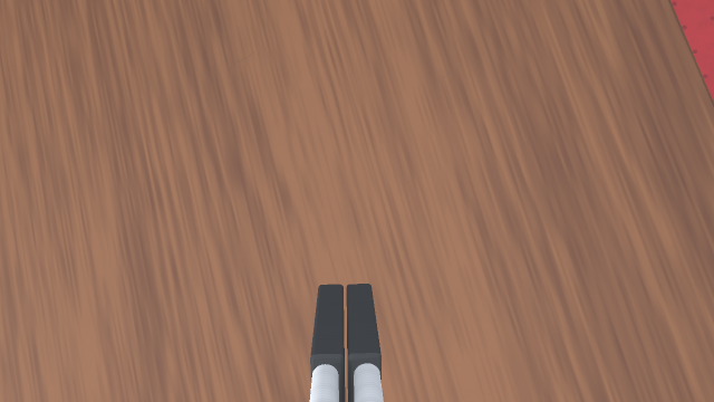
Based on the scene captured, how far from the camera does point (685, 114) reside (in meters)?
0.210

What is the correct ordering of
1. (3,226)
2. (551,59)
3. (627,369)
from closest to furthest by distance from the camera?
1. (627,369)
2. (551,59)
3. (3,226)

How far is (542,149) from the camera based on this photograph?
0.218 meters

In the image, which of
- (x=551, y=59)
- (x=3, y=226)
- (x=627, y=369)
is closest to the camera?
(x=627, y=369)

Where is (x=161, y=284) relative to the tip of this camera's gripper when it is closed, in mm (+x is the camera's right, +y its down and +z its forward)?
(-94, 11, 134)

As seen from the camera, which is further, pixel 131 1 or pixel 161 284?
pixel 131 1

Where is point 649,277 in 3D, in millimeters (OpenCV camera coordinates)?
(122, 32, 204)

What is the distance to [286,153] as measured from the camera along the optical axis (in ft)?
0.785

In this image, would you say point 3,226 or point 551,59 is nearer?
point 551,59

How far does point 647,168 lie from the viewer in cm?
21.0

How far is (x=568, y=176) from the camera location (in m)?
0.215

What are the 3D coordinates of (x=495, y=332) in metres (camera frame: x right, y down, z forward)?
(0.060, 0.056, 0.212)

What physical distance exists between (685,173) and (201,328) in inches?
8.92

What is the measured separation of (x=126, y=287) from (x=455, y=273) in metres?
0.161

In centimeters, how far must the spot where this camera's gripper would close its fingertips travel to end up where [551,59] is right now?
17.4

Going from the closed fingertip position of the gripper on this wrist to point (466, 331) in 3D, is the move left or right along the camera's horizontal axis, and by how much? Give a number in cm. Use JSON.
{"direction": "right", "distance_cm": 5.0}

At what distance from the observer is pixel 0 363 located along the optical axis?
0.824 feet

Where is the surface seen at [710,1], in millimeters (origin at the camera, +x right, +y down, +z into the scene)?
(666, -375, 926)

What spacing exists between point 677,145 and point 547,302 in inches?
3.40

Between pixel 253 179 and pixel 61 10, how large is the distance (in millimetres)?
152

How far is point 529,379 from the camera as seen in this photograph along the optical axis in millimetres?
207

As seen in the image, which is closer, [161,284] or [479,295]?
[479,295]

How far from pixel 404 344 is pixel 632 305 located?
0.316ft

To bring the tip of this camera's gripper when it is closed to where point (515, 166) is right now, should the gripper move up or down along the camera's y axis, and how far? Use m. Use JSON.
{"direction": "up", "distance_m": 0.045}

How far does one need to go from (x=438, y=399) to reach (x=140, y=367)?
14.3 centimetres

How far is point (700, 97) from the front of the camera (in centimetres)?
21.0

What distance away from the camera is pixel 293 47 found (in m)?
0.246
